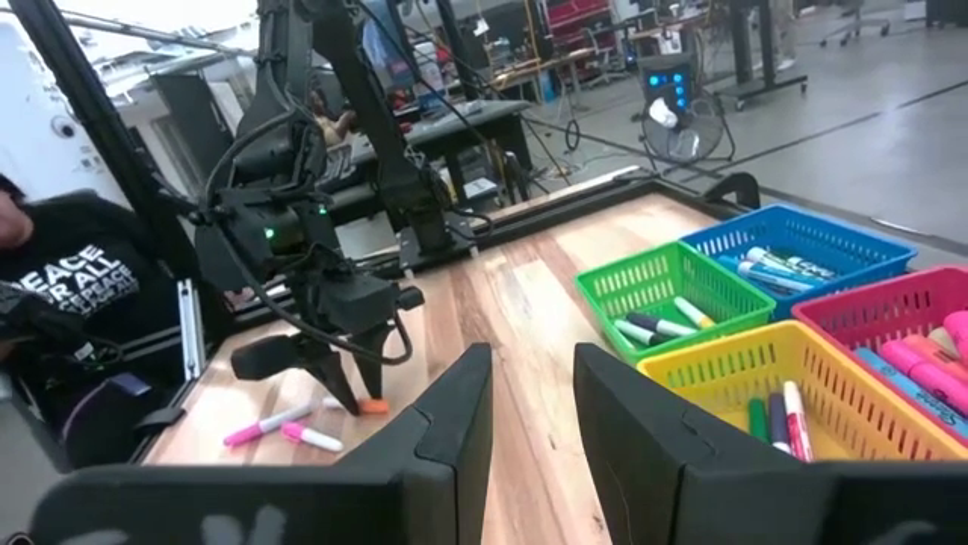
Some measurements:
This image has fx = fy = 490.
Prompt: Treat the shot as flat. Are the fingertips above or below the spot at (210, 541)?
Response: In the shot, the fingertips are above the spot at (210, 541).

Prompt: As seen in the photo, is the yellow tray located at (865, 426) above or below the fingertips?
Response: The yellow tray located at (865, 426) appears below the fingertips in the photo.

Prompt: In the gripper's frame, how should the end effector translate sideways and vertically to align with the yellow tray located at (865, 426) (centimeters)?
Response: You'd move 20.2 centimeters to the right and 11.9 centimeters down.

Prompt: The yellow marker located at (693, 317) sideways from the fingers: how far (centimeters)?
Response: 17.6 centimeters to the right or so.

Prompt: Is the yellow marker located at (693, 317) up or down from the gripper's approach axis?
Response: It's down.

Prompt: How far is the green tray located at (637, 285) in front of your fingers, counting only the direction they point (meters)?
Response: It's 0.354 meters.

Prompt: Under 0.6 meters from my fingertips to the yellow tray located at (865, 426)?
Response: Yep

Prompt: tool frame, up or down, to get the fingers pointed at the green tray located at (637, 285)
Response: For pointing at the green tray located at (637, 285), the required vertical shift in the tool frame is down.

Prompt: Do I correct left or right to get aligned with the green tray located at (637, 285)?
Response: Right, I think.

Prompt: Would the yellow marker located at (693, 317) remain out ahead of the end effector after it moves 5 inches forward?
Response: Yep

